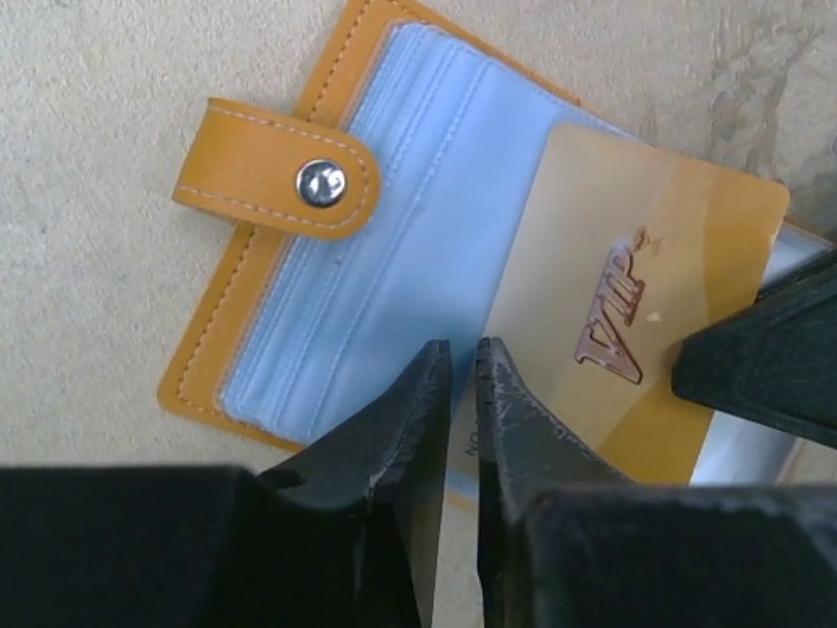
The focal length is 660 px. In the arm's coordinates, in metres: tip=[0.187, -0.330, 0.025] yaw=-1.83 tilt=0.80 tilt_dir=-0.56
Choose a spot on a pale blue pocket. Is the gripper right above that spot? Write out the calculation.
Pale blue pocket: at (405, 221)
Going straight down, the gripper lands at: (450, 341)
Gap right in the image ≈ -0.013 m
Gap up in the image ≈ 0.030 m
Image right, in the arm's axes = (cos(yaw), sin(yaw)) = (cos(-1.83), sin(-1.83)) = (-0.256, -0.967)
Image up, in the arm's axes = (-sin(yaw), cos(yaw)) = (0.967, -0.256)
Move = gap right × image right + gap up × image up = -0.013 × (-0.256, -0.967) + 0.030 × (0.967, -0.256) = (0.032, 0.005) m
Target = tip + move = (0.187, -0.330) + (0.032, 0.005) = (0.219, -0.325) m
Distance to move = √(0.032² + 0.005²) = 0.032 m
Lined up (within 0.02 m)? 0.032 ≥ 0.02, so no
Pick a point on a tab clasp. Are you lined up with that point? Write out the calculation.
Tab clasp: at (272, 171)
Going straight down, the gripper lands at: (450, 341)
Gap right in the image ≈ -0.039 m
Gap up in the image ≈ 0.039 m
Image right, in the arm's axes = (cos(yaw), sin(yaw)) = (cos(-1.83), sin(-1.83)) = (-0.256, -0.967)
Image up, in the arm's axes = (-sin(yaw), cos(yaw)) = (0.967, -0.256)
Move = gap right × image right + gap up × image up = -0.039 × (-0.256, -0.967) + 0.039 × (0.967, -0.256) = (0.048, 0.028) m
Target = tip + move = (0.187, -0.330) + (0.048, 0.028) = (0.235, -0.302) m
Distance to move = √(0.048² + 0.028²) = 0.056 m
Lined up (within 0.02 m)? 0.056 ≥ 0.02, so no
